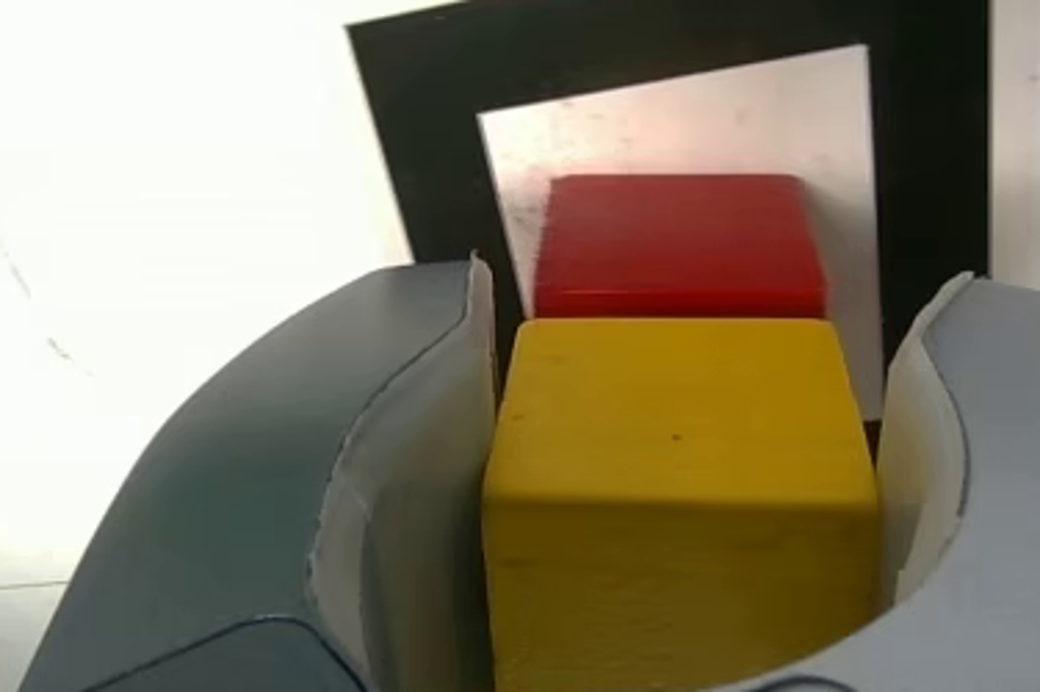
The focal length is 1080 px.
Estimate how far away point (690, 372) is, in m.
0.12
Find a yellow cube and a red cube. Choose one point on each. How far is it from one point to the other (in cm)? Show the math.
Yellow cube: at (676, 505), depth ~ 10.7 cm
Red cube: at (676, 247), depth ~ 15.2 cm
Difference across the image ~ 3.2 cm
Depth difference = 15.2 - 10.7 = 4.5 cm
Straight-line distance = sqrt(difference across the image**2 + depth difference**2) = sqrt(3.2**2 + 4.5**2) = 5.5 cm
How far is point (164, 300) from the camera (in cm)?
20.6
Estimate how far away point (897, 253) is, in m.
0.18
